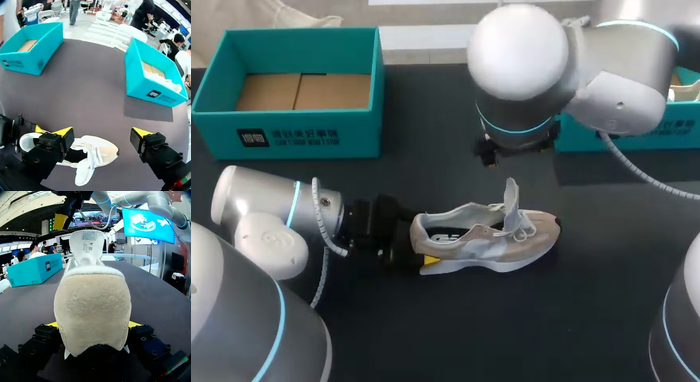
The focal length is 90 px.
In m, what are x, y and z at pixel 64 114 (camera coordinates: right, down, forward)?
(-0.114, 0.066, 0.297)

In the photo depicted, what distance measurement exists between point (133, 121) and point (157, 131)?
6.14 inches

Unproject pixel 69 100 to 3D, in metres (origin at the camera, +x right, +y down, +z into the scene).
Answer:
(-0.100, 0.018, 0.321)

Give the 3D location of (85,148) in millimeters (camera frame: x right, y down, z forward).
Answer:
(-28, 131, 189)

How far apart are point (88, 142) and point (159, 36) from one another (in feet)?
18.997

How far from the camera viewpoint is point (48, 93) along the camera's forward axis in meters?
0.317

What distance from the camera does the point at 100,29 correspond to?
222.8 centimetres

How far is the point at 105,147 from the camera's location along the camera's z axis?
0.211 metres

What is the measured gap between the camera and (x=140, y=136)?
7.9 centimetres

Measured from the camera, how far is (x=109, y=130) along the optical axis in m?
0.299

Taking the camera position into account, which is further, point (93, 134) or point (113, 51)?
point (113, 51)

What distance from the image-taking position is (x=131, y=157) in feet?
0.852

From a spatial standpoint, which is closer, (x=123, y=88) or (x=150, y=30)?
(x=123, y=88)

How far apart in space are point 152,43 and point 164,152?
4.487 meters

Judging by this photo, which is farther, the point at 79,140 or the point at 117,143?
the point at 117,143

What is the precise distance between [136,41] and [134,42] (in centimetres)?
6.2

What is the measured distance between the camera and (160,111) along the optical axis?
370 millimetres

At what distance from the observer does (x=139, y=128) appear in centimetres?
31.5

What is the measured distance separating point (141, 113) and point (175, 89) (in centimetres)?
29.2

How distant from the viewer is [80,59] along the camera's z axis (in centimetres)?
41.4

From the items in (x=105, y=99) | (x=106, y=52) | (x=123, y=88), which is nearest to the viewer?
(x=105, y=99)

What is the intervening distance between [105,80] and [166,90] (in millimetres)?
274

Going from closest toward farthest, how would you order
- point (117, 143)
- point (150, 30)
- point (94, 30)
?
1. point (117, 143)
2. point (94, 30)
3. point (150, 30)
